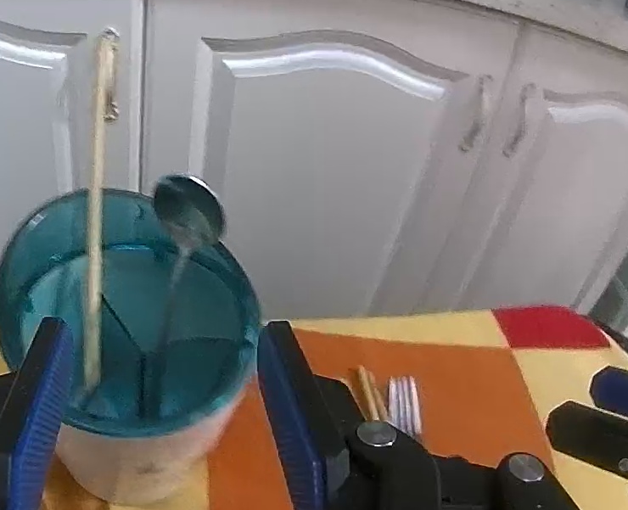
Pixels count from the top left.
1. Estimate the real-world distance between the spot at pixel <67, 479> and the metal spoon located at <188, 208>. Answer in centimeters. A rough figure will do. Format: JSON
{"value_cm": 18}
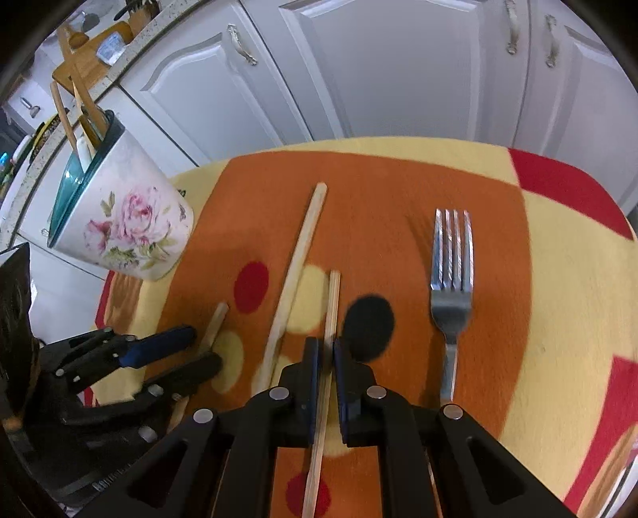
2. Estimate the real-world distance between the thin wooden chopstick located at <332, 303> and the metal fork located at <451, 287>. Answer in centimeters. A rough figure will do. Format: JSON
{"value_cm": 7}
